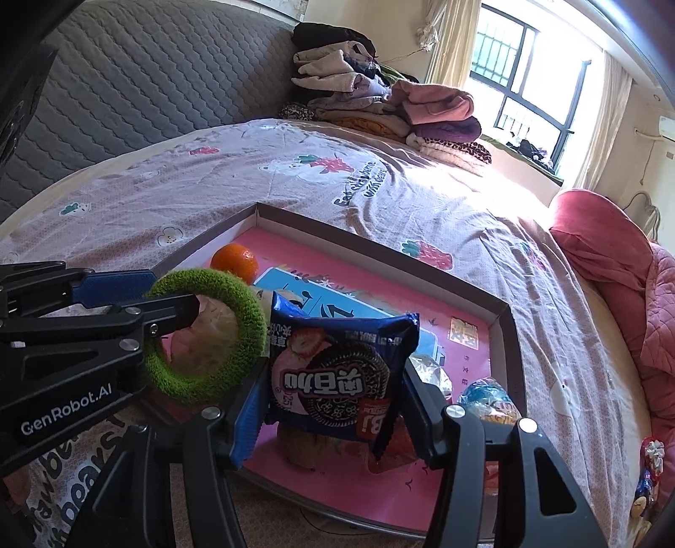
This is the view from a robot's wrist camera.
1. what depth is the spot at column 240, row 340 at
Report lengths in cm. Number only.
12
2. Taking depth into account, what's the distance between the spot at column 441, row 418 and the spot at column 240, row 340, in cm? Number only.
10
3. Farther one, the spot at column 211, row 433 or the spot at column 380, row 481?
spot at column 380, row 481
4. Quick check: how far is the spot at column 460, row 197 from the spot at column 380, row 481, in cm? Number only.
56
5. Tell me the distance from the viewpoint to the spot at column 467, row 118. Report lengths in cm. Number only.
78
